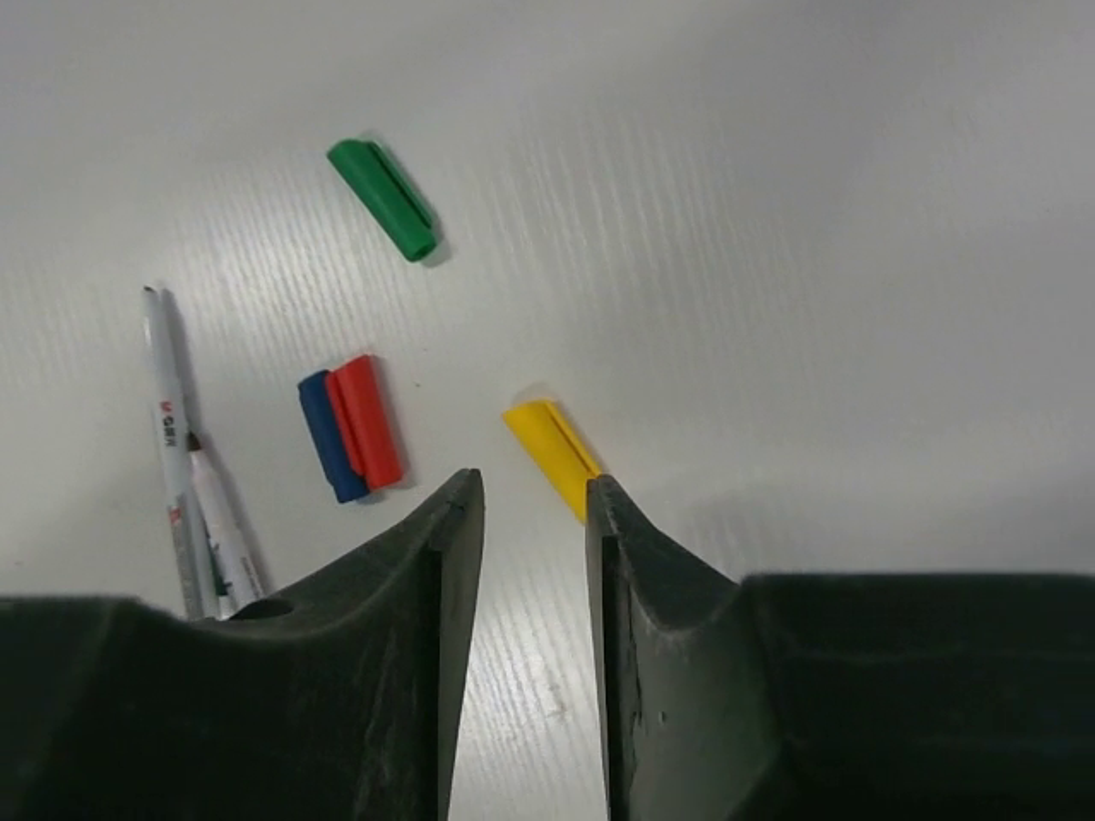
Prompt: From the camera's view, which side of the green cap @ x=373, y=178 faces away from the yellow cap @ x=538, y=423, left or right, so a sideways reach there won't hit the yellow cap @ x=538, y=423?
Options: left | right
Response: left

Prompt: Dragging a cursor across the photo from the right edge to the left edge, which would it pass first, the white pen @ x=183, y=517 or the yellow cap @ x=538, y=423?
Options: the yellow cap | the white pen
Response: the yellow cap

Prompt: Going by the picture, should the white pen @ x=183, y=517 be shifted left or right to make it less off-centre?
Options: right | left
Response: right

